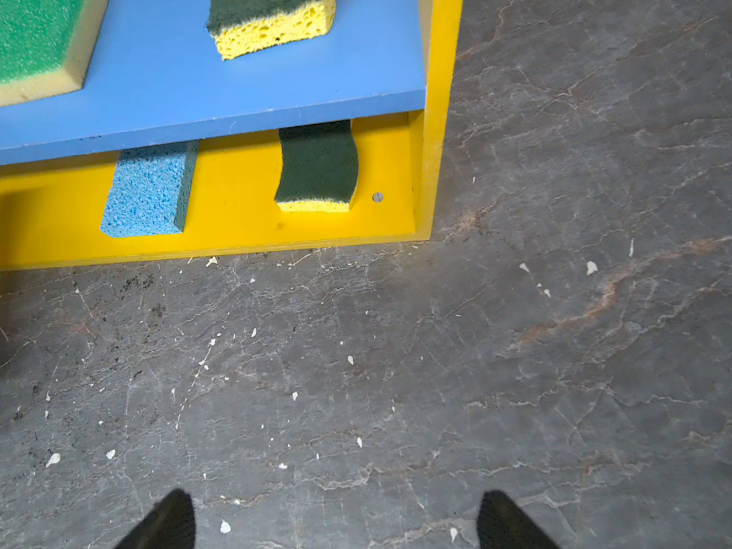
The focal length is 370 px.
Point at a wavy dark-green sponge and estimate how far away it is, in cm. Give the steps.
Position in the image: (317, 163)
Endpoints: (282, 164), (359, 165)
Size in pixels = sqrt((359 - 282)**2 + (165 - 164)**2) = 77 px
Physical size ~ 6.7 cm
Depth = focal length * physical size / size in pixels = 370 * 6.7 / 77 = 32.2 cm
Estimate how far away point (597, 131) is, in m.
0.321
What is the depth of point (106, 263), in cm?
36.2
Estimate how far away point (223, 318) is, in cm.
32.2
